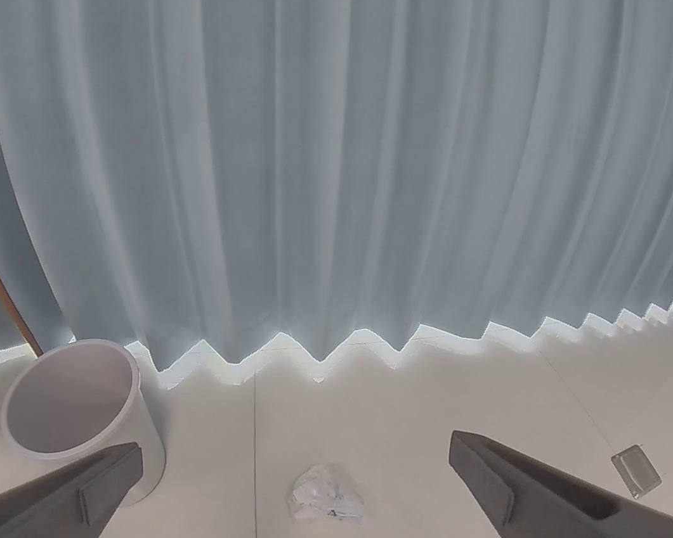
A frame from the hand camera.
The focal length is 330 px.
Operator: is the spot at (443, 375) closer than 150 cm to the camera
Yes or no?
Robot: yes
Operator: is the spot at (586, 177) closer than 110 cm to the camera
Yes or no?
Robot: yes
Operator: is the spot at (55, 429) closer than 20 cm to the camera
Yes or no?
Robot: no
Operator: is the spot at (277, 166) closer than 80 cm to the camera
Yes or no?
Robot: yes
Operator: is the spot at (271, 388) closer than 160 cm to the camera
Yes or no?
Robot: yes
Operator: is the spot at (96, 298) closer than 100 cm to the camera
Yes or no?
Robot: yes
